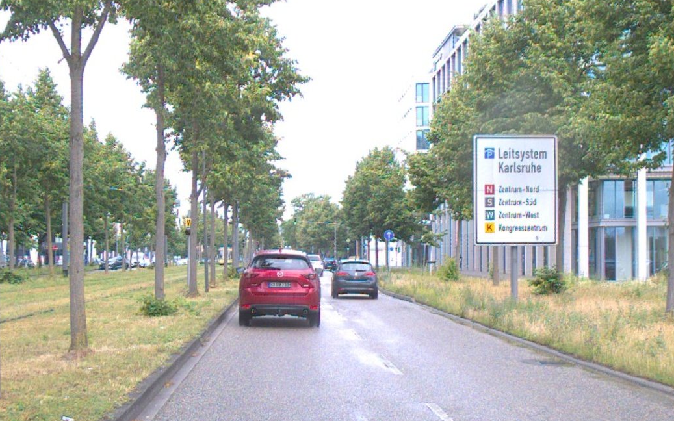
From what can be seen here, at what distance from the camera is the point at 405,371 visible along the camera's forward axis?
47.8ft

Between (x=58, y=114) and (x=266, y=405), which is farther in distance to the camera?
(x=58, y=114)

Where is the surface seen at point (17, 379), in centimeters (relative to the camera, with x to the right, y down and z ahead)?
(-355, 179, 1150)

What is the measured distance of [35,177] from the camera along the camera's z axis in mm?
54993

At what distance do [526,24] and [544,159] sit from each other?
5669 millimetres

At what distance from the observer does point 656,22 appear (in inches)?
928

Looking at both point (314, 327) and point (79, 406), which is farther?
point (314, 327)

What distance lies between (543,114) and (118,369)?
80.7ft

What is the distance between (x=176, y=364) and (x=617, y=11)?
1549cm

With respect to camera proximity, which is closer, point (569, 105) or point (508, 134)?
point (508, 134)

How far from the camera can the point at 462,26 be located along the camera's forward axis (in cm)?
3613

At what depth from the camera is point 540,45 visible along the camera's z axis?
34.2m

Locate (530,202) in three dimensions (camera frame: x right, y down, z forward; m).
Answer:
(5.54, -0.21, 30.27)

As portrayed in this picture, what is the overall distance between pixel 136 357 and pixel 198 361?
68.8 inches

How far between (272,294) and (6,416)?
13601mm

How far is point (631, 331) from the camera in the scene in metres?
18.8

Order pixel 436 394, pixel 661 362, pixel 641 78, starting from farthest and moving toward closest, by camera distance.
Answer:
pixel 641 78 > pixel 661 362 > pixel 436 394

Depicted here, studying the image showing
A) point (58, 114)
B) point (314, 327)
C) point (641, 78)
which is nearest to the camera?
point (314, 327)

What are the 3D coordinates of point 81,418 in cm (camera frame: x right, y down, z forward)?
(-212, 165, 860)

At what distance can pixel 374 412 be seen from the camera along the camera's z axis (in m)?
10.5

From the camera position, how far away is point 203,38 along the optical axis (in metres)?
26.1

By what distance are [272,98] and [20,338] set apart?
1831cm

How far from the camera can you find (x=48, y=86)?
63.8 metres
